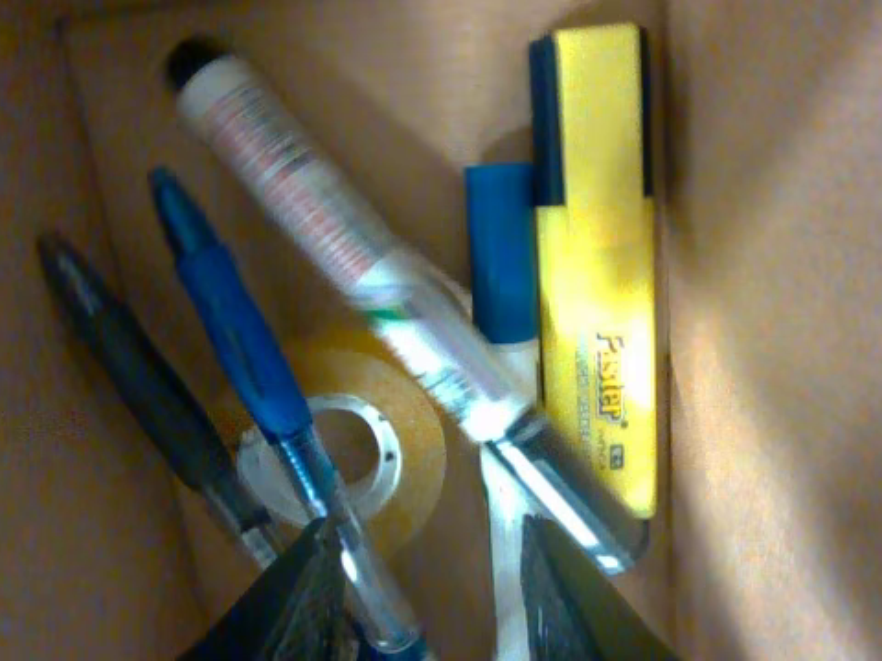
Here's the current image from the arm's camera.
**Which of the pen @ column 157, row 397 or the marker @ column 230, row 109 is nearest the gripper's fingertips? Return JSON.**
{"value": "pen"}

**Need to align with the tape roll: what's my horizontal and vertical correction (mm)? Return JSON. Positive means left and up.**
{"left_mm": 19, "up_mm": 4}

